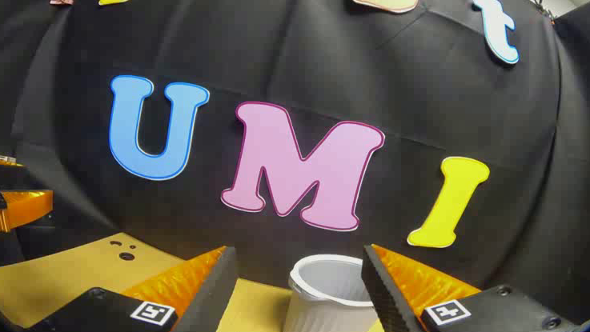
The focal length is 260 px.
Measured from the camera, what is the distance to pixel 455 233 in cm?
61.2

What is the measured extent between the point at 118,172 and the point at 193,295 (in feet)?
2.61

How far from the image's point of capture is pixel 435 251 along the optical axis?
0.63m

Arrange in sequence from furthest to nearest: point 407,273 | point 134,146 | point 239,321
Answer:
point 134,146, point 239,321, point 407,273

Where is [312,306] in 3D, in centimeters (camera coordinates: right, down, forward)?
(2.9, 28.8, 39.4)

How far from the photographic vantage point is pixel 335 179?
619mm

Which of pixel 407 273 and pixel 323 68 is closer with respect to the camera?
pixel 407 273

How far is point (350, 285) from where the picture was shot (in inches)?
21.66

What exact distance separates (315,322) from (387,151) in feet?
1.52

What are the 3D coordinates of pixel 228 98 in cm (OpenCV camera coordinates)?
(-17.1, -19.2, 61.8)

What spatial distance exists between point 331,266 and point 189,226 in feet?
1.41

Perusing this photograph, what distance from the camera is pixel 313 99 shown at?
0.59 meters

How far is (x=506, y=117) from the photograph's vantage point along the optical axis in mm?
546

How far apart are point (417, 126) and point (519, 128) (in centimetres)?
37.8

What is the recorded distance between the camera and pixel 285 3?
21.95 inches

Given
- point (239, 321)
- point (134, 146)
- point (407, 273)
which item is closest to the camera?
point (407, 273)

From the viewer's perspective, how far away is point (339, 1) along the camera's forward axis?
55.7 cm

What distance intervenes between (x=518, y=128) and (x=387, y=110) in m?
0.45

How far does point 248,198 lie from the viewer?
653 mm

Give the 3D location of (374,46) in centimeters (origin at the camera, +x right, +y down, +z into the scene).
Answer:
(20.5, -34.5, 56.6)

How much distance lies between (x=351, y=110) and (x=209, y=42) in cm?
43.6

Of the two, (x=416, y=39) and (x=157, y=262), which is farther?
(x=157, y=262)
